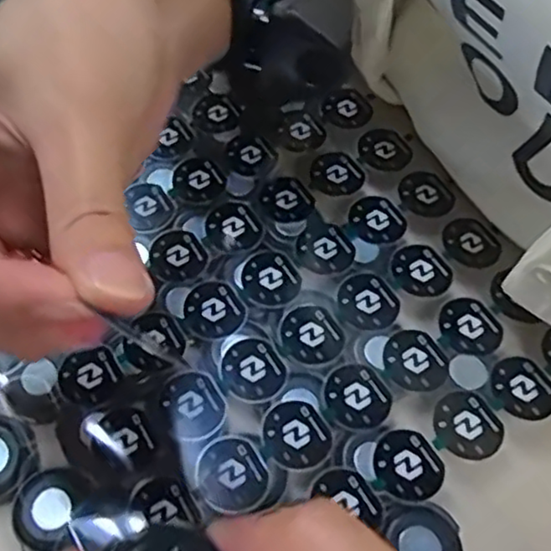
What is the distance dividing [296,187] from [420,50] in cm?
7.4

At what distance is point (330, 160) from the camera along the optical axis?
300mm

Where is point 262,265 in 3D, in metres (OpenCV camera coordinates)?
(-0.006, -0.004, 0.272)

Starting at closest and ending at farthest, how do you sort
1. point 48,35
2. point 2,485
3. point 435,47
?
point 48,35, point 2,485, point 435,47

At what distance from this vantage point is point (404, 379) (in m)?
0.253

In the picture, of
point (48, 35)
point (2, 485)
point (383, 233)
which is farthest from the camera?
point (383, 233)

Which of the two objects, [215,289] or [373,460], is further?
[215,289]

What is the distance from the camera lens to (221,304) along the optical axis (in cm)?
26.1

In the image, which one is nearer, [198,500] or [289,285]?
[198,500]

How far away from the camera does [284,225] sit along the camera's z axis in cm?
28.1

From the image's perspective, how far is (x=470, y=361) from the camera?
259 millimetres

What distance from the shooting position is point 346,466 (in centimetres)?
23.6

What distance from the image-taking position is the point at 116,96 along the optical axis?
0.155 metres

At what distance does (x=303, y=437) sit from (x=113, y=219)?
12.8 centimetres

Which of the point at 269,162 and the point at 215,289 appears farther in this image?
the point at 269,162

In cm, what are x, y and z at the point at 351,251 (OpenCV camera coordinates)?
(3.1, -1.0, 27.7)

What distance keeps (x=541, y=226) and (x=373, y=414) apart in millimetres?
98

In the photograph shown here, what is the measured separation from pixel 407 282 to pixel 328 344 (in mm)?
43

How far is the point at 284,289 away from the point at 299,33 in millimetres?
100

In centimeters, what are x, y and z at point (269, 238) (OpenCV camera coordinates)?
(-0.3, -1.6, 27.8)

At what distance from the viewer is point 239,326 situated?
25.8 centimetres

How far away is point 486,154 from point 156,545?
20.3 cm

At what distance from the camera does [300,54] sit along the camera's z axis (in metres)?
0.216
